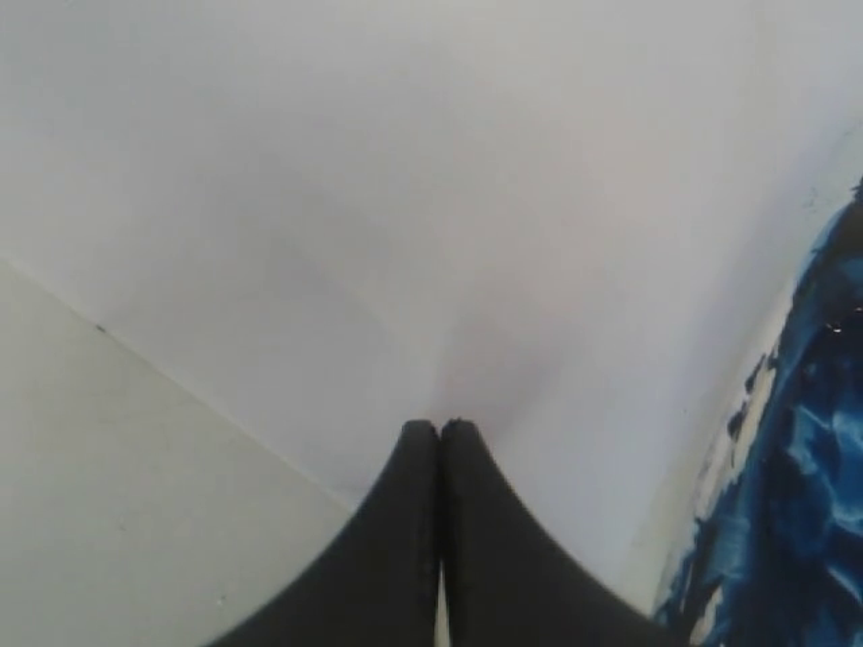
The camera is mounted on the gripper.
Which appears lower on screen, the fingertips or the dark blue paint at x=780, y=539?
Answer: In the shot, the dark blue paint at x=780, y=539 appears lower than the fingertips.
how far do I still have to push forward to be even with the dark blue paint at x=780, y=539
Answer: 0.025 meters.
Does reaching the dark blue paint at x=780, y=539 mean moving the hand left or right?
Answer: I'm going with right.
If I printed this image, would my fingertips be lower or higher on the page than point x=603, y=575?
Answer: In the image, the fingertips appear higher than point x=603, y=575.
